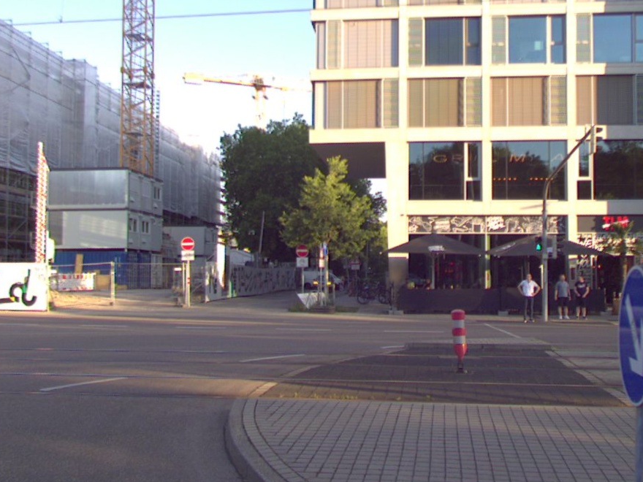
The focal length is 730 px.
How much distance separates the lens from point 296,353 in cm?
1300

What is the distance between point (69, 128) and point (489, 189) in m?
49.2

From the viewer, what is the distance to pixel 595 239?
3603 centimetres

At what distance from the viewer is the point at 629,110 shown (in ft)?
118

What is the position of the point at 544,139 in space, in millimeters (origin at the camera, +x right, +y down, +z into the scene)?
(11227, -4979, 36252)

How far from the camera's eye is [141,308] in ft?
114

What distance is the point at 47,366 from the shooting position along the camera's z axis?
1109 cm

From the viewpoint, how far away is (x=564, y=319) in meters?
29.1

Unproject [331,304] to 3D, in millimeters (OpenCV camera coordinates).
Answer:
(491, 2864, 33476)

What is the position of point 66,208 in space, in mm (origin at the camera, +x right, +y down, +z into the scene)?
(-18088, -2245, 52529)

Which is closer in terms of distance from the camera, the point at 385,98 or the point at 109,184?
the point at 385,98

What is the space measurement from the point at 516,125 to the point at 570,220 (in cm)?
536

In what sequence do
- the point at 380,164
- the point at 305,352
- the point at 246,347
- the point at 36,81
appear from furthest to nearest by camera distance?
the point at 36,81
the point at 380,164
the point at 246,347
the point at 305,352

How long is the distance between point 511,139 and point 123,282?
29093 mm

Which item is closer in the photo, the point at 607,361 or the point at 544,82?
the point at 607,361

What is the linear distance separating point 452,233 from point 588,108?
915cm

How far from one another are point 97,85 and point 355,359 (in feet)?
239

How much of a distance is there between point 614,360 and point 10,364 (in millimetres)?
9641

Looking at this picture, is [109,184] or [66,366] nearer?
[66,366]

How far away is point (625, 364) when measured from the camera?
10.9 m

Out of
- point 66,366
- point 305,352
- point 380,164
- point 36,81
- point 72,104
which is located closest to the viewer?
point 66,366

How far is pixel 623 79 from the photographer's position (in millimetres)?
36048

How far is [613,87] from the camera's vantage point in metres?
36.2
